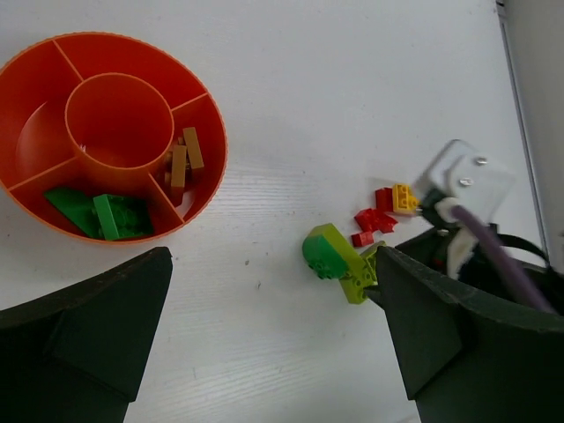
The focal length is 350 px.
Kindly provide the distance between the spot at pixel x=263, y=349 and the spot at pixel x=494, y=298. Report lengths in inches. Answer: approx. 11.6 inches
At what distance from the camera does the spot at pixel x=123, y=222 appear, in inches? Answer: approx. 9.6 inches
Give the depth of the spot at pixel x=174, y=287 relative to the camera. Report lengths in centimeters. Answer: approx. 32.1 centimeters
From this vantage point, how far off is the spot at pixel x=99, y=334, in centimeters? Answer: approx. 9.4 centimeters
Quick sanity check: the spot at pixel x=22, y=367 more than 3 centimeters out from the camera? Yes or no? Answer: yes
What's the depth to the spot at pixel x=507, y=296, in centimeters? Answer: approx. 21.4 centimeters
